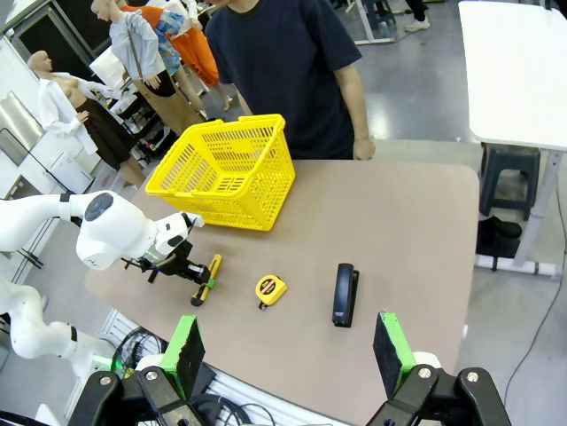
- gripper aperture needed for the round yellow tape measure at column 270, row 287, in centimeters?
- 5.9 cm
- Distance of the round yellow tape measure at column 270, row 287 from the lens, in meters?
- 0.678 m
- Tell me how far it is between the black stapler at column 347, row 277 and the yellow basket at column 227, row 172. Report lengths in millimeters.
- 572 mm
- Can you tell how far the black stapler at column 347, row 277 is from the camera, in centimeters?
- 58.7 cm
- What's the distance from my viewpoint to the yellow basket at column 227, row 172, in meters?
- 1.001 m
